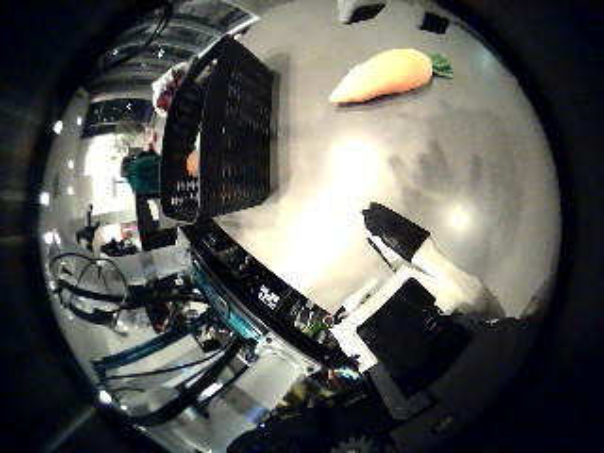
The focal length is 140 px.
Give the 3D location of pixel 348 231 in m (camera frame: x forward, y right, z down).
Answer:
(0.205, 0.072, 0.012)

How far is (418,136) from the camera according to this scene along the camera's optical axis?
13.4cm

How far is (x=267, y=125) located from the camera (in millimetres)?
233

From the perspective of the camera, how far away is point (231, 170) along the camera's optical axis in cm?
17.9

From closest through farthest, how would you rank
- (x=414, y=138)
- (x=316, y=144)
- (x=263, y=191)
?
(x=414, y=138)
(x=316, y=144)
(x=263, y=191)

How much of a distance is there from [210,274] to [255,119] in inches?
15.64

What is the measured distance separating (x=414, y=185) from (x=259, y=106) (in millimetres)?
281

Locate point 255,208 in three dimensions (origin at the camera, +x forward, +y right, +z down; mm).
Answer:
(291, -93, -30)

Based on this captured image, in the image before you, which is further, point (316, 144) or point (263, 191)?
point (263, 191)

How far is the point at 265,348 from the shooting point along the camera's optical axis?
0.258m

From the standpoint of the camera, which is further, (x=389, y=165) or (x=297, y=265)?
(x=297, y=265)

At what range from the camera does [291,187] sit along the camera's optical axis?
0.241m

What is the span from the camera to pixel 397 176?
160 millimetres

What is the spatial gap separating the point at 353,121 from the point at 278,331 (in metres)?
0.407

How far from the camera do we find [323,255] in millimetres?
231

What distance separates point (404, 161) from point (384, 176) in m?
0.036

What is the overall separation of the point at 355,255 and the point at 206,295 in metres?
0.482

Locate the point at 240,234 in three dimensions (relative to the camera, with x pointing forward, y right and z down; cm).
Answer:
(33.0, -14.4, 3.0)

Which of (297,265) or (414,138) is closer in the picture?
(414,138)

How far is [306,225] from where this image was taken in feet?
0.780

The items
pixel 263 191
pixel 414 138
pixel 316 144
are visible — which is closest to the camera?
pixel 414 138

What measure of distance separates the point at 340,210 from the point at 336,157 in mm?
79

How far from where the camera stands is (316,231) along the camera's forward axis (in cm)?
23.1
